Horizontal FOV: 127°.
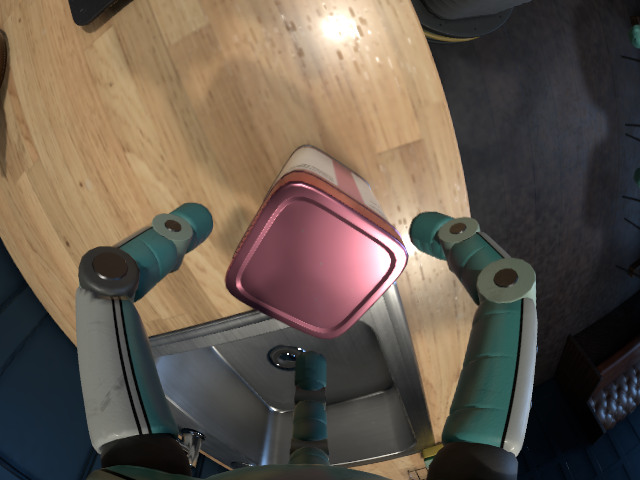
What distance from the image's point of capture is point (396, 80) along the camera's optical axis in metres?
0.20

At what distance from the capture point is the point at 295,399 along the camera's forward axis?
13.7 centimetres

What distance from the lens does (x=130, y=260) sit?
0.07 meters

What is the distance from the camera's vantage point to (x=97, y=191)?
0.776 ft

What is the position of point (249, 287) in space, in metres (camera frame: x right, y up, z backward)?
(-0.037, -0.025, -0.147)

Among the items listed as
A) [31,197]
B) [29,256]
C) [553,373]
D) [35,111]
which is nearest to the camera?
[35,111]

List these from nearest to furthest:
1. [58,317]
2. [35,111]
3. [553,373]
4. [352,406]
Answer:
[35,111], [58,317], [352,406], [553,373]

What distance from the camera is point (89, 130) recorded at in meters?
0.21

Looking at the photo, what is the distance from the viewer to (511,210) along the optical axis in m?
1.22

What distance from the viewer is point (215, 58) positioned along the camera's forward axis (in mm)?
189

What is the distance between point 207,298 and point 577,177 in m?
1.79

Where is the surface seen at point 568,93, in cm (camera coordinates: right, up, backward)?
(122.9, 72.4, -92.3)

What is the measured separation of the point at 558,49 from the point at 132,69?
164.0 centimetres

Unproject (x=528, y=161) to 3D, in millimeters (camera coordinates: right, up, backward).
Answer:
(997, 375, -1099)

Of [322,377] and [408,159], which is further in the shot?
[408,159]

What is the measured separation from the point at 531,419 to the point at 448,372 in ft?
8.85

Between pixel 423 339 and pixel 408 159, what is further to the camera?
pixel 423 339

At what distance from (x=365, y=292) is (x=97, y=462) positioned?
54.8 centimetres

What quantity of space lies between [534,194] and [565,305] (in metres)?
1.06

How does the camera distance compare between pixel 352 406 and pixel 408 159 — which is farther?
pixel 352 406

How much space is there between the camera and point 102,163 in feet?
0.73

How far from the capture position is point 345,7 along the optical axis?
0.565ft

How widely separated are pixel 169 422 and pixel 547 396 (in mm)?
3223
